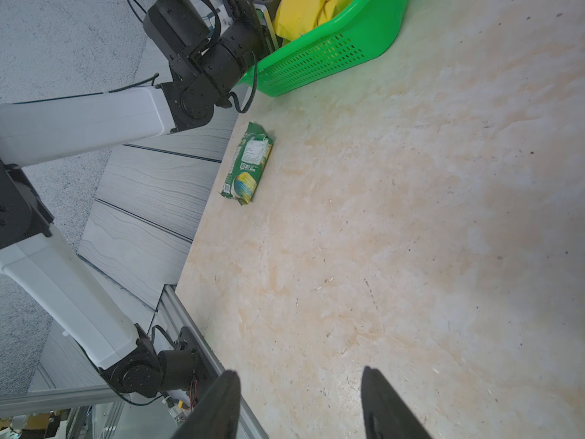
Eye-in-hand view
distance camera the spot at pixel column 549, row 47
0.207 m
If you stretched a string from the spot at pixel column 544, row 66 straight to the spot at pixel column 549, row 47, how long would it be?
0.017 m
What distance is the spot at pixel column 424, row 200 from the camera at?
0.248 m
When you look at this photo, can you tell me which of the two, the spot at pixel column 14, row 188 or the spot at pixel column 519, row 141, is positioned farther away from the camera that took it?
The spot at pixel column 14, row 188
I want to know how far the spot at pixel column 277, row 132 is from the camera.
0.492 m
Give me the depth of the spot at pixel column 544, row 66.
0.205 m
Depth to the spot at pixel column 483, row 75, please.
0.240 m
